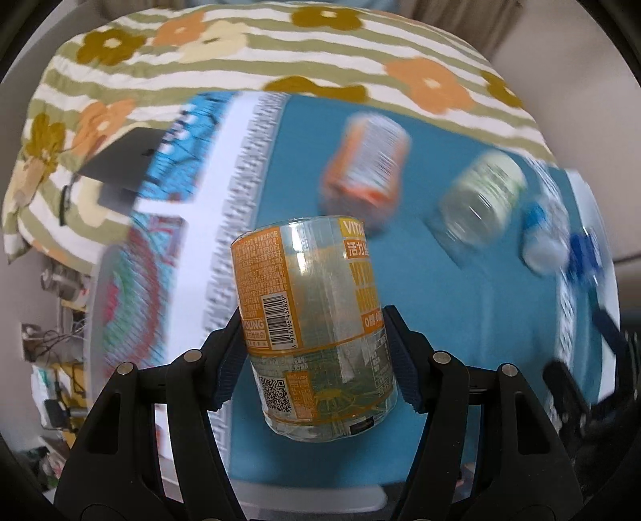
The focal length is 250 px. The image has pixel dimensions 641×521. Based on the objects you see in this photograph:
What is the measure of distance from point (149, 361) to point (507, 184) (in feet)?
1.168

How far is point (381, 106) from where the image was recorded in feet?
1.624

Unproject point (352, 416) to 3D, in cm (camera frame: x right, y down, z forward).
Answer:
(1.1, 5.8, 7.0)

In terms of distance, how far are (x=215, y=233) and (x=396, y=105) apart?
0.525 metres

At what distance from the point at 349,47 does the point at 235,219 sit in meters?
0.696

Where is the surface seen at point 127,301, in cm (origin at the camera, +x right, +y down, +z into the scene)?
(-17.3, 5.0, 17.1)

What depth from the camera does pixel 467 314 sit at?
0.199 meters

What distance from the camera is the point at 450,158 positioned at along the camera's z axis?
9.87 inches

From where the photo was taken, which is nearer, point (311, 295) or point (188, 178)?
point (311, 295)

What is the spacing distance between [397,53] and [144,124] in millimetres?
760

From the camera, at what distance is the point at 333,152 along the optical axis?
0.236 metres

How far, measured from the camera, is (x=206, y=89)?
491mm

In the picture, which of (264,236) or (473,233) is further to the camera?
(473,233)

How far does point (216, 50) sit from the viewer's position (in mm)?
530

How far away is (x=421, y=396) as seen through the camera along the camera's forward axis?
0.063m

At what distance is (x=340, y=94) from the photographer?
494mm

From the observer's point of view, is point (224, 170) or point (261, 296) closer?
point (261, 296)

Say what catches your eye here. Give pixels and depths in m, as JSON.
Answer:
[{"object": "orange label", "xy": [261, 284], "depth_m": 0.082}, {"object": "laptop", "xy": [120, 168], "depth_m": 0.331}, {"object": "teal cloth", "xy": [460, 320], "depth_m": 0.198}]
